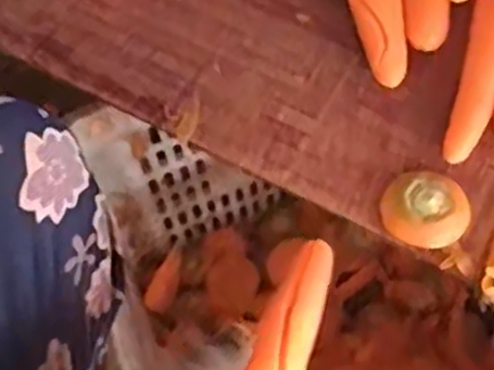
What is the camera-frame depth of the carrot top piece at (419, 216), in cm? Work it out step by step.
Edge pixels: (379, 212), (471, 212)
Real size across the view ≈ 5.9 cm
Size in the image = 471 - 379 = 92 px
Focal length ≈ 780 px
Distance = focal length · real size / size in the image = 780 · 5.9 / 92 = 50.0 cm
